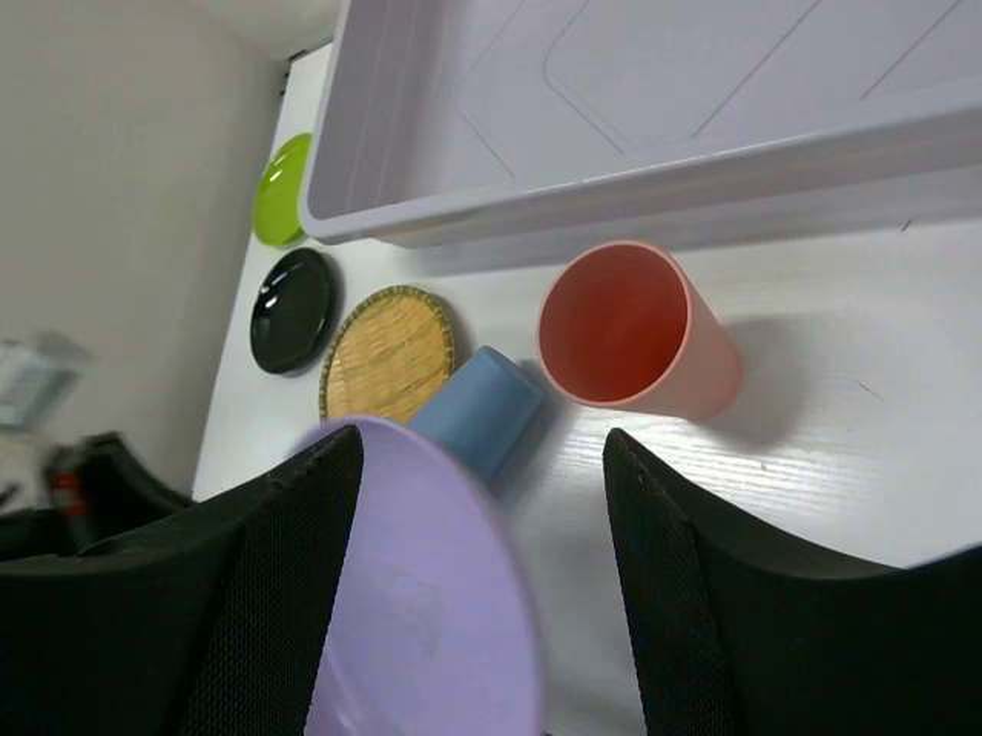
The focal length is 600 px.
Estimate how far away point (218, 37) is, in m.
0.846
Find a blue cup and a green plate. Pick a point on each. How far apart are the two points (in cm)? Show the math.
Blue cup: at (482, 410), depth ≈ 42.9 cm
Green plate: at (278, 192), depth ≈ 77.4 cm
Gap across the image ≈ 37.6 cm
Depth gap = 77.4 - 42.9 = 34.5 cm
Distance = √(gap across the image² + depth gap²) = √(37.6² + 34.5²) = 51.0 cm
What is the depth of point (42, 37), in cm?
68.6
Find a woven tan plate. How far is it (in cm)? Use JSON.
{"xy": [390, 353], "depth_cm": 57.6}
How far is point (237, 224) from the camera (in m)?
0.869
